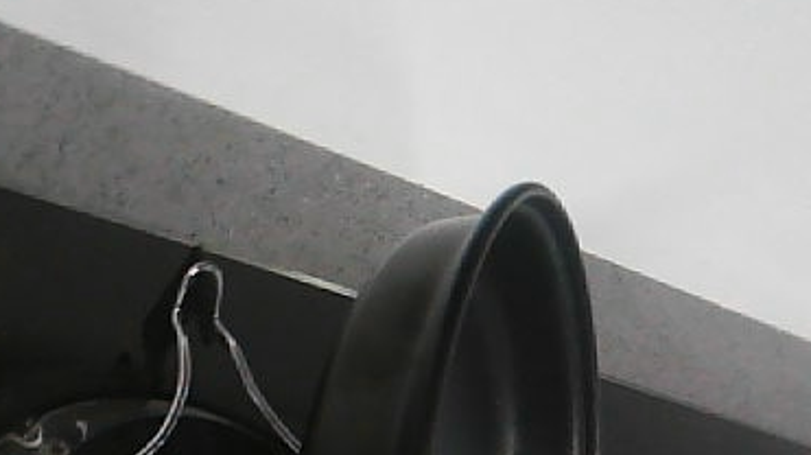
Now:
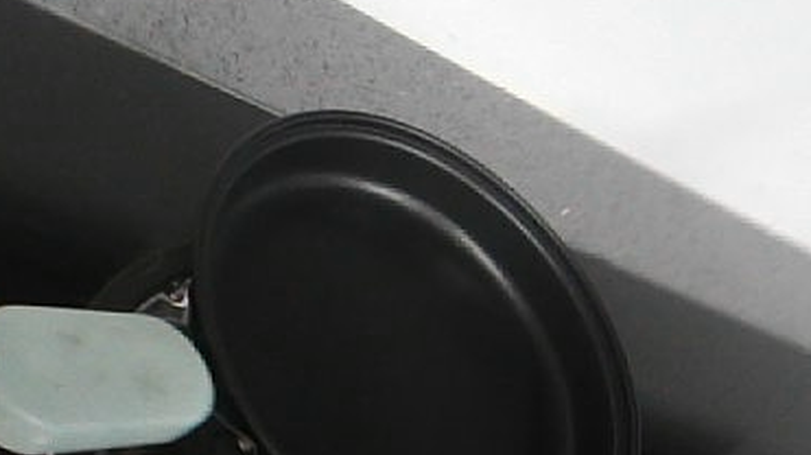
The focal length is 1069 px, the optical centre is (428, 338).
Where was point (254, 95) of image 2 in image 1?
[137, 220]
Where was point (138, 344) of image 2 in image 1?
moved
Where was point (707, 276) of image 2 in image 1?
[652, 363]
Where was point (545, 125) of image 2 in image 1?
hidden
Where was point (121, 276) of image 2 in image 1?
out of view
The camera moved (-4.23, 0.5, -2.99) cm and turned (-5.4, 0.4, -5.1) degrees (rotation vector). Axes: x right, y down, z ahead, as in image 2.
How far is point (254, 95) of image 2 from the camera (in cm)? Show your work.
Match in image 1: (137, 220)
Lens distortion: small
Corrected for the turn = (137, 220) rotated by (5.4, -0.4, 5.1) degrees = (141, 90)
Shift in x = 141 - 254 = -113 px
Pixels from centre = 141 - 428 = -287 px
Depth = (focal length × move right - pixels from centre × move ahead) / shift = (1069 × (-4.23) - (-287) × (-2.99)) / (-113) = (-4521.87 - 858.13) / (-113) = -5380 / (-113) = 47.6 cm
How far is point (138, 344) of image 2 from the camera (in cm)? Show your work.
Match in image 1: it moved, so can't triangulate
Depth ≈ 23.9 cm
